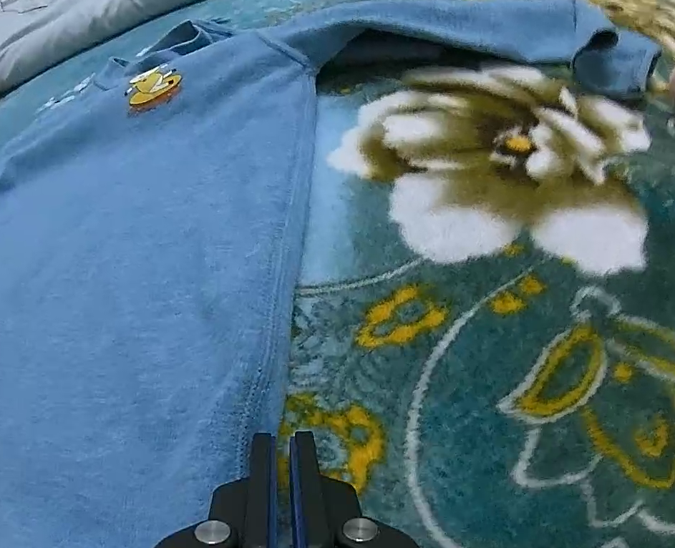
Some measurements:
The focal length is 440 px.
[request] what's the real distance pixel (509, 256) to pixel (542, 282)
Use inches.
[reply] About 0.6 inches.
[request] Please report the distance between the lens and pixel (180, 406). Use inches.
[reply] It's 5.1 inches away.
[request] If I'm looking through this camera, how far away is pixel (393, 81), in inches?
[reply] I'd estimate 9.2 inches.
